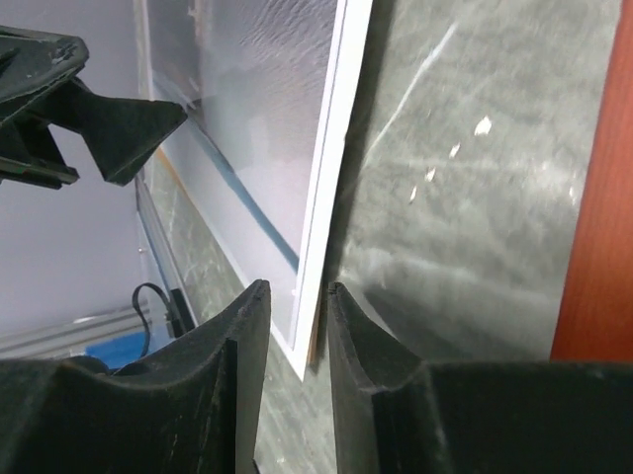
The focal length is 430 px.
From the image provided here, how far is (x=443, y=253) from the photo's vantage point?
0.116 meters

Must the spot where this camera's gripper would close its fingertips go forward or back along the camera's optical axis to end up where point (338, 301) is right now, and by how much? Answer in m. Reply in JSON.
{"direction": "back", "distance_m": 0.031}

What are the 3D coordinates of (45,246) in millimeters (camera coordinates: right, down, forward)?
(-372, 13, 582)

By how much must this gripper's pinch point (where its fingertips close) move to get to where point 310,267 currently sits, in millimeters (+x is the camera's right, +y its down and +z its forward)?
(4, -6, 24)

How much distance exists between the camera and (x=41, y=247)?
1.903 feet

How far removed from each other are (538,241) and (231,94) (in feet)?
0.556

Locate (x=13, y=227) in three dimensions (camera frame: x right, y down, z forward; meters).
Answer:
(-0.388, -0.012, 0.541)

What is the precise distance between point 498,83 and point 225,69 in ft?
0.530

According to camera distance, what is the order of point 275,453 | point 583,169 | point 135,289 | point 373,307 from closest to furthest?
point 583,169
point 373,307
point 275,453
point 135,289

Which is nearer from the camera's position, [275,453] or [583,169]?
[583,169]

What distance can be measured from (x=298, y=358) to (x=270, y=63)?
0.431 ft

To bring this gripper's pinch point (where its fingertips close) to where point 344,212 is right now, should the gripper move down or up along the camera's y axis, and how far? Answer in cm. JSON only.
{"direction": "up", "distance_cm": 2.7}

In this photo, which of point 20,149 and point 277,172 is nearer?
point 277,172

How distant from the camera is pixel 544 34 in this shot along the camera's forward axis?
81 millimetres

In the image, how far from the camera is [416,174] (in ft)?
0.387

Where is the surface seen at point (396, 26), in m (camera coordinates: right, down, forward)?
(0.021, -0.056, 0.113)

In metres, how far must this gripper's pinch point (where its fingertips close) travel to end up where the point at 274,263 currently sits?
0.058

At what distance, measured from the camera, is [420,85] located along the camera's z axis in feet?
0.361

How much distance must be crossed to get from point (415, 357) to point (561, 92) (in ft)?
0.188

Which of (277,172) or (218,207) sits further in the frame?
(218,207)

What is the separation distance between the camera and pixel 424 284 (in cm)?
12.5

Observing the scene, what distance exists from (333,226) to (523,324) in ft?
0.260

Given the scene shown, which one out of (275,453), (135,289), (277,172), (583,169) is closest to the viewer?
(583,169)

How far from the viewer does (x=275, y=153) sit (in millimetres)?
184

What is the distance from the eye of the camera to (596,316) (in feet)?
0.211

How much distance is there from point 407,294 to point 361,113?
5.8cm

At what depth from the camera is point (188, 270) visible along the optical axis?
16.14 inches
